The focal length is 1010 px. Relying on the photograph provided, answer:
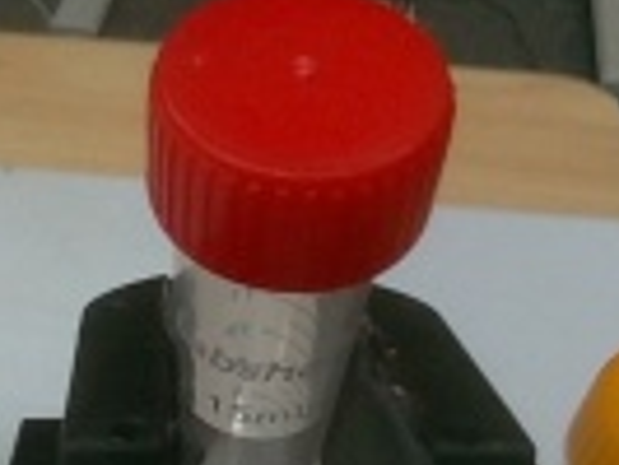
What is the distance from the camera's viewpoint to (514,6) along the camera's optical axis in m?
1.552

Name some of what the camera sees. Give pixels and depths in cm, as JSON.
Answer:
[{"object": "red-capped tube", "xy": [295, 258], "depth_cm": 6.8}]

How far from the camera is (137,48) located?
38.2cm

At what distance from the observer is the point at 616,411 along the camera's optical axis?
0.106 m

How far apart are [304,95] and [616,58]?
1.420 meters

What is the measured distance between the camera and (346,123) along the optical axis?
6.5cm

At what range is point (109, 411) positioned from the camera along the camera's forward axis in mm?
75

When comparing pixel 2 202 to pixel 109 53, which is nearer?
pixel 2 202

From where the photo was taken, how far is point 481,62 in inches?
56.98

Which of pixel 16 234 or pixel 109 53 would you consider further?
pixel 109 53

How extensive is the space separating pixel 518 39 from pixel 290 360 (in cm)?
146.4

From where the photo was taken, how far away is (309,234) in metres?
0.066

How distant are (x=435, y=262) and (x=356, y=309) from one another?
0.209m

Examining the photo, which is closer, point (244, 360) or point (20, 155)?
point (244, 360)

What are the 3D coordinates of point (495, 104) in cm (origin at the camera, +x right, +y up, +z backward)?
(6.3, 4.4, -37.3)

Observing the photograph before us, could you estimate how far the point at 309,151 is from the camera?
0.064 metres

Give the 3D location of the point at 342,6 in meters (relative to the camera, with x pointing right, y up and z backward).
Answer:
(0.002, 0.015, -0.071)
